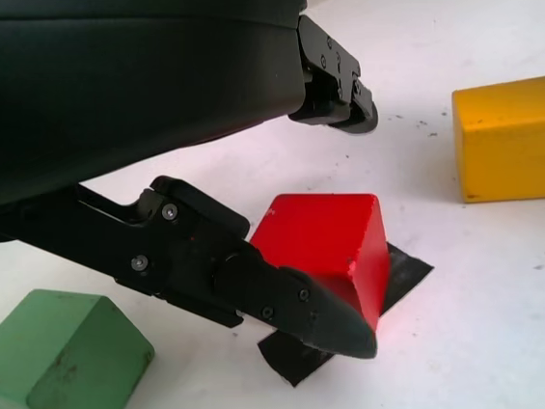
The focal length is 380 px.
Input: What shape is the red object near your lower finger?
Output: Cube
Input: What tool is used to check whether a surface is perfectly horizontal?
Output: A spirit level
Input: Give me the range from the camera to the green block at x=55, y=362.
Output: 13.3 centimetres
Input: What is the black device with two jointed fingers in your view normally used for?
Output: It is used for grasping and holding objects.
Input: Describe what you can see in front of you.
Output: A black two-fingered gripper reaches over a white surface. A red block sits on a black strip near the lower finger, with a green block at the lower left and a yellow block at the right. There are a few small dark marks on the surface.
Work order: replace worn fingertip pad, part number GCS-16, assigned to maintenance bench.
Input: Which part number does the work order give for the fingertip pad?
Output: The part number is GCS-16.
